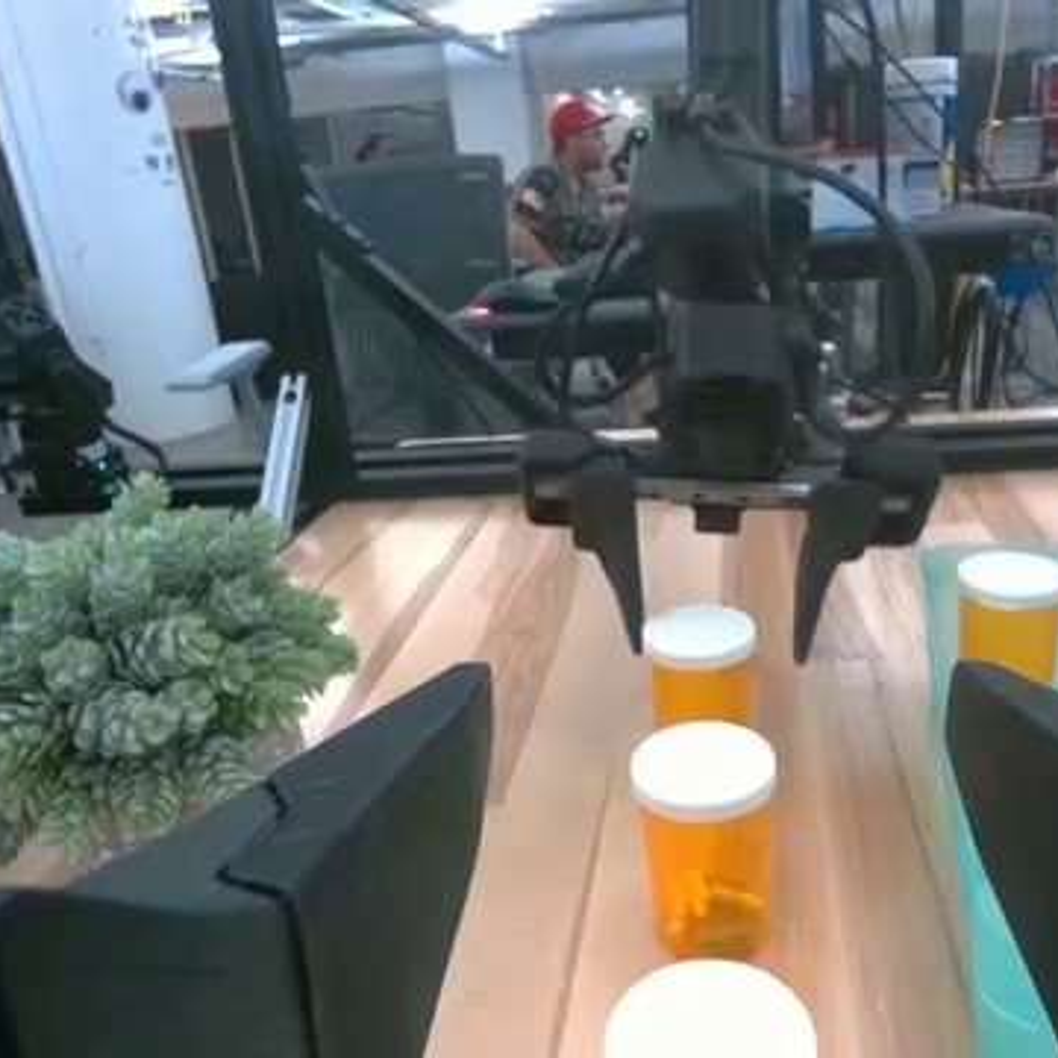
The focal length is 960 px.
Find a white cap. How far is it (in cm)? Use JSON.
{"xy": [709, 1009], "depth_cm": 21.4}
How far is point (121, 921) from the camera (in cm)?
4.3
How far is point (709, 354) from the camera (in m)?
0.381
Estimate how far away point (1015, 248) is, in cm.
120.9
